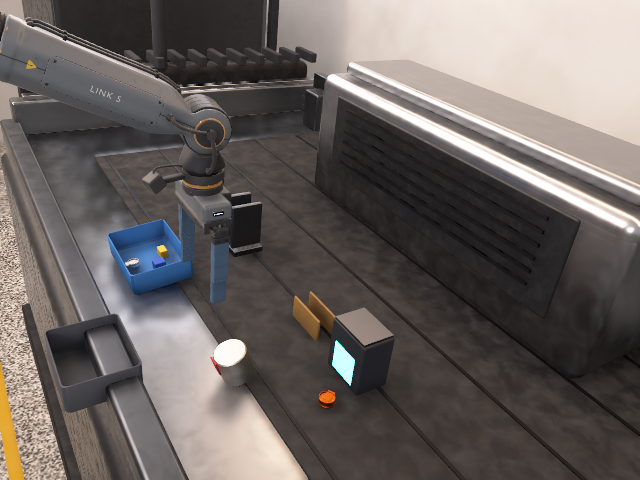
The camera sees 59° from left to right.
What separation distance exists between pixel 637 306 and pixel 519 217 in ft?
0.922

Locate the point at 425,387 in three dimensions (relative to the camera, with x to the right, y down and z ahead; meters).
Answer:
(0.199, 0.279, 1.066)

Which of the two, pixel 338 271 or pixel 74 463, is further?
pixel 74 463

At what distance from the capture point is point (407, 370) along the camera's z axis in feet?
3.614

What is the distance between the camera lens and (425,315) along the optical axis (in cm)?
126.4

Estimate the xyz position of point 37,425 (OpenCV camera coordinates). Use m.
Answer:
(-0.973, 0.639, 1.942)

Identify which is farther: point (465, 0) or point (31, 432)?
point (465, 0)

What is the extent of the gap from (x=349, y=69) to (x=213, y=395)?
1011 mm

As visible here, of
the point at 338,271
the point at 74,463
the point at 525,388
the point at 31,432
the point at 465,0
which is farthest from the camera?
the point at 465,0

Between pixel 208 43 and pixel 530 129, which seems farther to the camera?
pixel 208 43

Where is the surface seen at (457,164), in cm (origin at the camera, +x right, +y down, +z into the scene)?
(30.5, -16.8, 125.1)

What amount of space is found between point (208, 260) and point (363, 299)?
0.389 m

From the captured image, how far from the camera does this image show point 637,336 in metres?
1.179

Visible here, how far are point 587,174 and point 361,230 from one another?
660 millimetres

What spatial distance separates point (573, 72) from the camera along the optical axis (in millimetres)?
1975

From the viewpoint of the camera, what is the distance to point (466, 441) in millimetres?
962

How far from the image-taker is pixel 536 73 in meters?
2.100

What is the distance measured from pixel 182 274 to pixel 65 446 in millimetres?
798

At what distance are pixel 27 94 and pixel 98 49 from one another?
1399 millimetres

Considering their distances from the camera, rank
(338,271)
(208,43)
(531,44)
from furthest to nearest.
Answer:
(208,43) > (531,44) > (338,271)

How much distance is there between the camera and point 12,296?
2.532m

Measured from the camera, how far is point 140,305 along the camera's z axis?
1210 millimetres

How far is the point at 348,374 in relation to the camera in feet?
3.390
